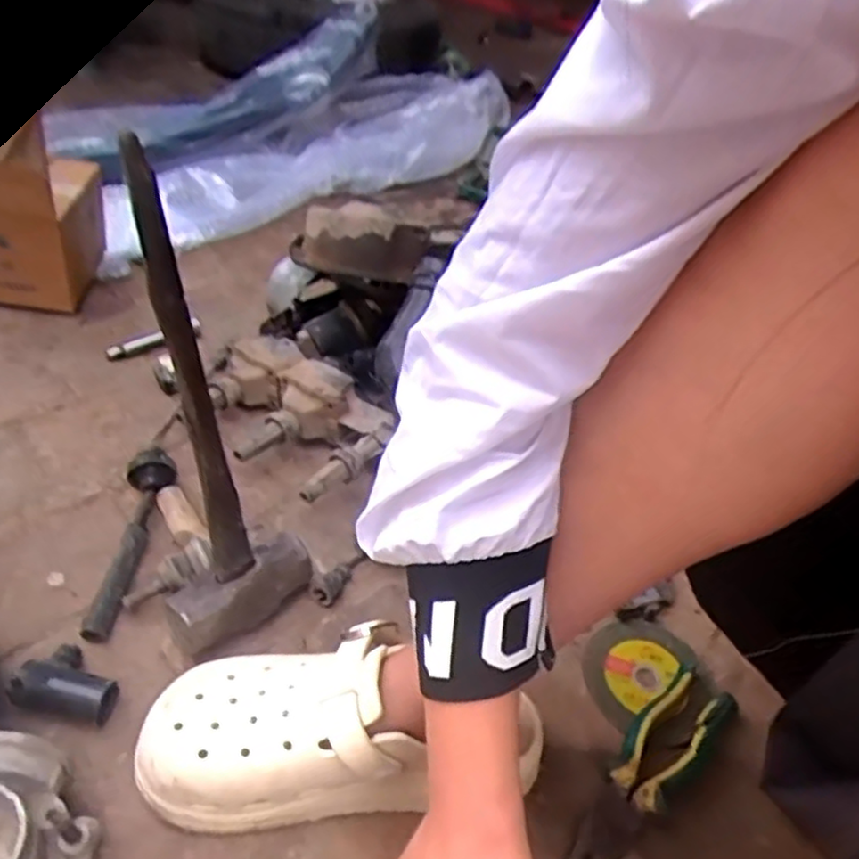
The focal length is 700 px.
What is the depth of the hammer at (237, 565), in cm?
45.8
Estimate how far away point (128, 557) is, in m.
0.547
